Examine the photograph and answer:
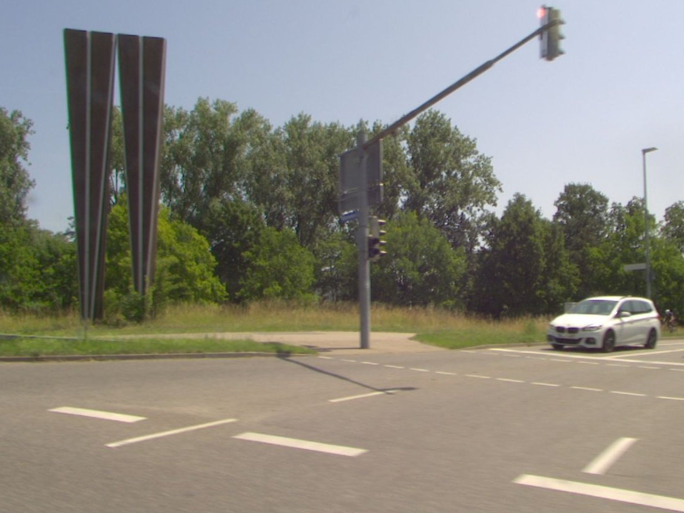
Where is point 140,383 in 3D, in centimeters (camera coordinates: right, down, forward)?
(-311, 192, 986)

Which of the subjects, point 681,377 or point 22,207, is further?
point 22,207

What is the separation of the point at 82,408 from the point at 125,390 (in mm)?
1346

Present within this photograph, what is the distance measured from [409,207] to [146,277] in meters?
55.4

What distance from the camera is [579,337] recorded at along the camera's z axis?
1641 cm

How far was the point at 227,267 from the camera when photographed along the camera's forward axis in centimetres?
6978

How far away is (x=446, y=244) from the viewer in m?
60.5

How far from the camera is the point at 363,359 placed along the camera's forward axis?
13.5m

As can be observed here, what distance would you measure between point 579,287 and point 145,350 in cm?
6920

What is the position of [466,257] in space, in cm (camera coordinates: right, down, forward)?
(1328, 14, 6427)

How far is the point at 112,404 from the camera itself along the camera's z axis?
8.09 m

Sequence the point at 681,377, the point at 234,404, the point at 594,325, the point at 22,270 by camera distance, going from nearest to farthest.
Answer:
the point at 234,404 → the point at 681,377 → the point at 594,325 → the point at 22,270

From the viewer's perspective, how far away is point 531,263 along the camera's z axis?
63334 millimetres

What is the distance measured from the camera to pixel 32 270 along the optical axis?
2355 inches

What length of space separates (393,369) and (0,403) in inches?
252

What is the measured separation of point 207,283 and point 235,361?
47.1 meters

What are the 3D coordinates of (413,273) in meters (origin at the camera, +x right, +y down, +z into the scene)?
(7.01, 1.58, 59.01)

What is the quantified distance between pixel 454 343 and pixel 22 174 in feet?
233

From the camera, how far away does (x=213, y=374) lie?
1076cm

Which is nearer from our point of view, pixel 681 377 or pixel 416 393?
pixel 416 393

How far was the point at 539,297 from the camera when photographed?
207 feet

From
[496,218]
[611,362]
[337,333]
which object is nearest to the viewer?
[611,362]

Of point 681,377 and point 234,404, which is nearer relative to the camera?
point 234,404
